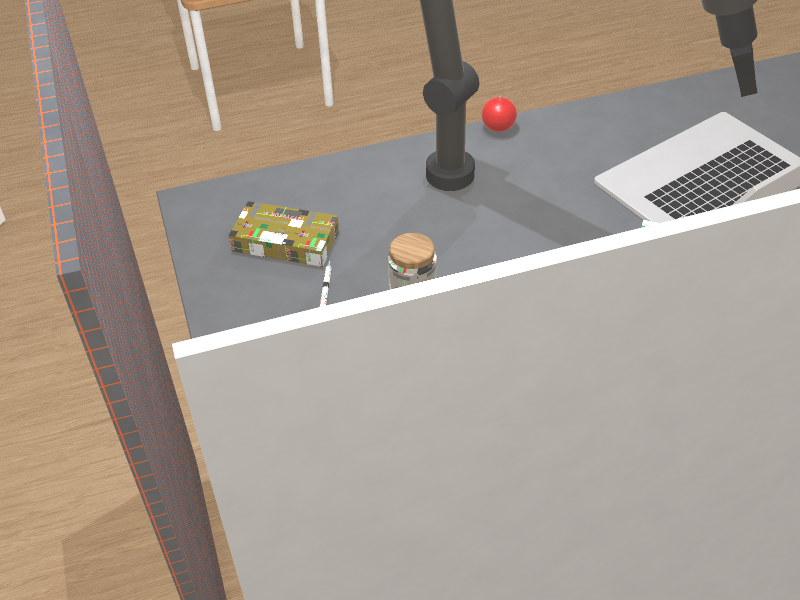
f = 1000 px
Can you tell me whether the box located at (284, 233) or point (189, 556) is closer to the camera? Point (189, 556).
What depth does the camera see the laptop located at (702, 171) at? 5.7 feet.
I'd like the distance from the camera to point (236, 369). 3.2 feet.
